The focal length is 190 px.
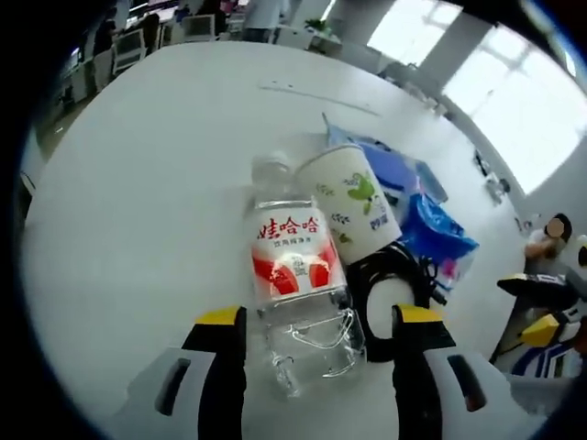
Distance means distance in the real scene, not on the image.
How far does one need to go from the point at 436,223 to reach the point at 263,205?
201 millimetres

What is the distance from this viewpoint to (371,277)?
6.48 inches

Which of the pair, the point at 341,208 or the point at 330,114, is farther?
the point at 330,114

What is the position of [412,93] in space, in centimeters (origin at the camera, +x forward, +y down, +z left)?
(139.7, -130.3, -98.0)

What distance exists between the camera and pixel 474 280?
23.7 cm

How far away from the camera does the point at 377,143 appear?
0.981ft

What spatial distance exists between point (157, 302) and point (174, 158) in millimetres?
145

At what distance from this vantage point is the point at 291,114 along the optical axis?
0.858 feet

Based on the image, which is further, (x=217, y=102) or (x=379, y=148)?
(x=379, y=148)

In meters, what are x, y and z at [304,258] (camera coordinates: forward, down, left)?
(0.099, 0.016, 0.004)

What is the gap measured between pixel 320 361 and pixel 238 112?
0.304 meters

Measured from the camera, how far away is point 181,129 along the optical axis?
17.9 centimetres

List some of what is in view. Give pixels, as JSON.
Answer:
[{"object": "water bottle", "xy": [295, 284]}]

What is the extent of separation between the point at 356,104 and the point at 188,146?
367mm

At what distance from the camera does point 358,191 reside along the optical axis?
0.134 meters

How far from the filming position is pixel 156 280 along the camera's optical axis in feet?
0.351

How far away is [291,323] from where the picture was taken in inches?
3.63

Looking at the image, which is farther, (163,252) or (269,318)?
(163,252)
